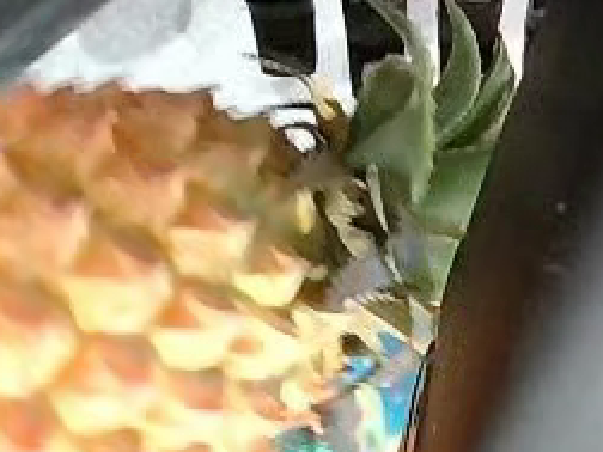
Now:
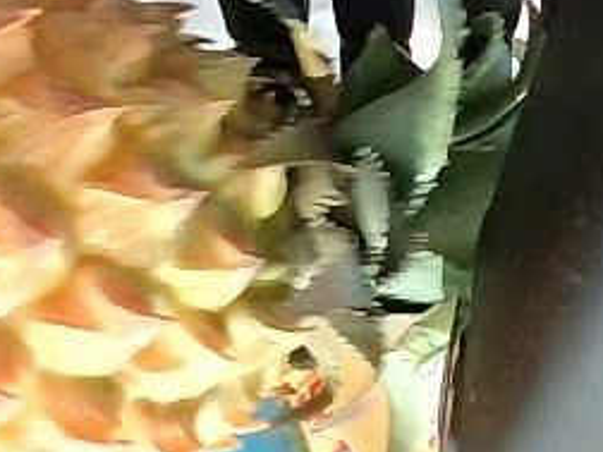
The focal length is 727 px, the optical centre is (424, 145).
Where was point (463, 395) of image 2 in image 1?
on the gripper
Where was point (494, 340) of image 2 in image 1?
on the gripper
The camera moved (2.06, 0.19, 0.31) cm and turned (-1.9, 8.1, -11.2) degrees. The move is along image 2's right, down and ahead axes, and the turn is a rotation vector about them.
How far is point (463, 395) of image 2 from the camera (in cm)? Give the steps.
Same point in image 1: it moves with the camera, so can't triangulate
Depth by eye: about 8.2 cm
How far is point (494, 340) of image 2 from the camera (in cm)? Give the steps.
Same point in image 1: it moves with the camera, so can't triangulate
Depth by eye: about 7.2 cm
